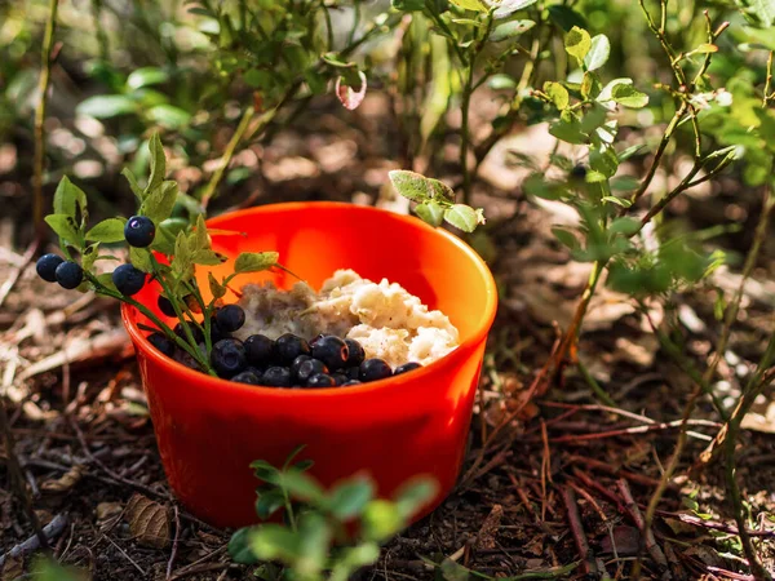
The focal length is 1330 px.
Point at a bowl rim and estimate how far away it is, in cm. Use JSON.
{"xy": [326, 390], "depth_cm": 36.6}
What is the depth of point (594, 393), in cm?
48.2
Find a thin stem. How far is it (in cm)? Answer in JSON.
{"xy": [226, 156], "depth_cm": 50.8}
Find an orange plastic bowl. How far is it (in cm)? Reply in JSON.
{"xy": [326, 415], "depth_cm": 36.9}
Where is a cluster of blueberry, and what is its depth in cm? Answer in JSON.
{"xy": [280, 356], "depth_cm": 41.2}
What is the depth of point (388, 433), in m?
0.38
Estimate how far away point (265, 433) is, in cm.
37.2
